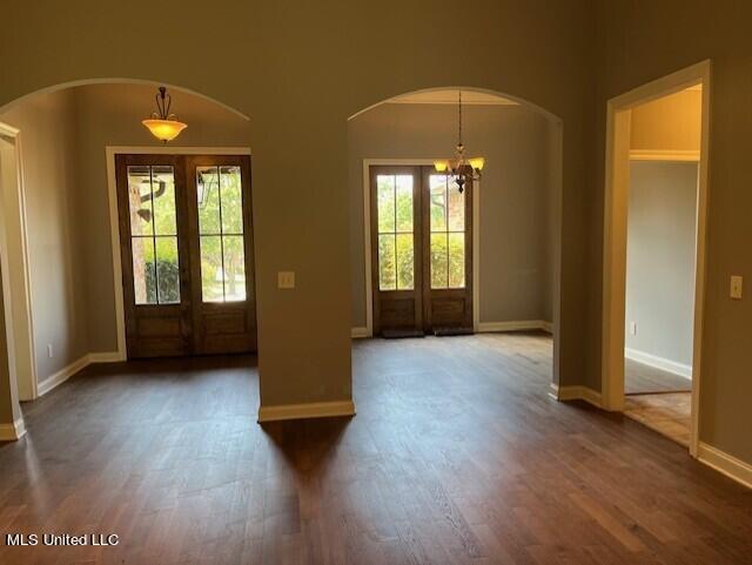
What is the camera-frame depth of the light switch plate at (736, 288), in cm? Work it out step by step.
Edges: (736, 275), (735, 299)
Physical size across the line of sight ≈ 13.9 cm
Size in the image = √((736 - 735)² + (299 - 275)²) = 24 px
Focal length ≈ 510 px
Distance = focal length × physical size / size in the image = 510 × 13.9 / 24 = 295.4 cm
